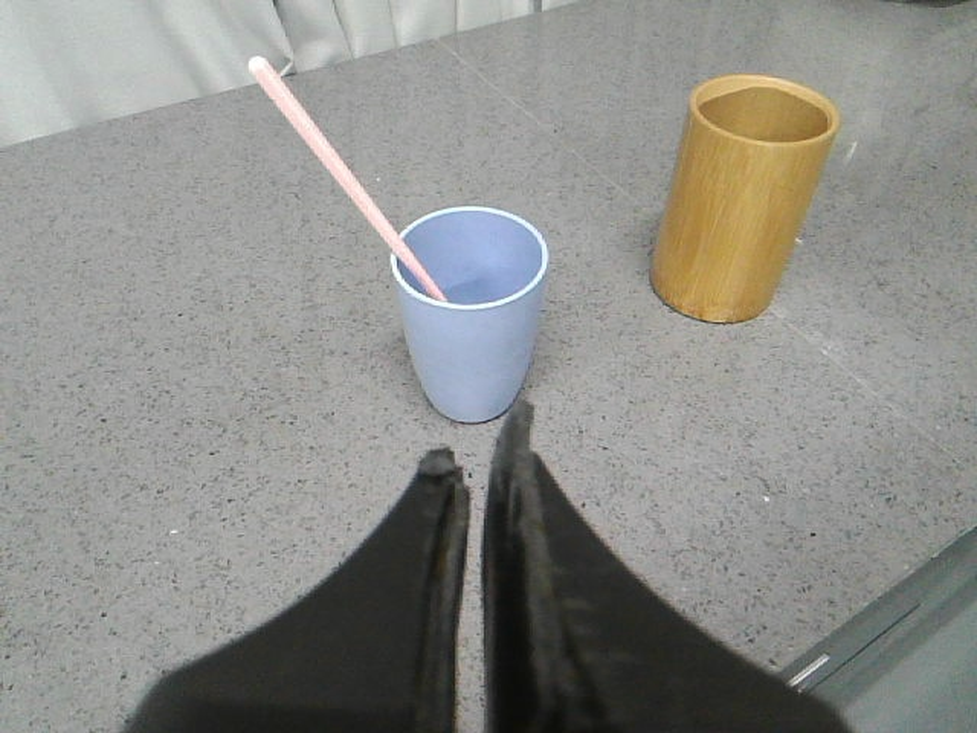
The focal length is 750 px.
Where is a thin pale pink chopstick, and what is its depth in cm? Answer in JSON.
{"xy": [260, 67], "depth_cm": 27.3}
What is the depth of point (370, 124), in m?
0.661
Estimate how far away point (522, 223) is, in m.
0.386
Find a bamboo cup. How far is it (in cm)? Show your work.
Location: (721, 263)
Edge pixels: (688, 315), (776, 79)
Size in the image = √((776 - 688)² + (315 - 79)²) = 252 px
Physical size ≈ 15.0 cm
Distance = focal length × physical size / size in the image = 750 × 15.0 / 252 = 44.6 cm
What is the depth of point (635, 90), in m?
0.703
